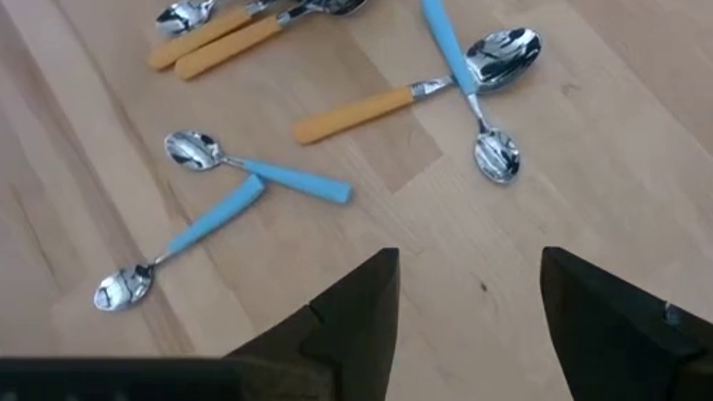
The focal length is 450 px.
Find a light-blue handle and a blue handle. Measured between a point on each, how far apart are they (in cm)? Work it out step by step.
Light-blue handle: at (241, 199), depth ≈ 33.7 cm
Blue handle: at (431, 0), depth ≈ 33.6 cm
Offset in the image plane ≈ 20.4 cm
Depth offset = 33.7 − 33.6 = 0.1 cm
Straight-line distance = √(offset in the image plane² + depth offset²) = √(20.4² + 0.1²) = 20.4 cm
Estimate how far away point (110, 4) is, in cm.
39.4
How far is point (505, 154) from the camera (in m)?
0.31
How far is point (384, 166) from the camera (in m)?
0.33
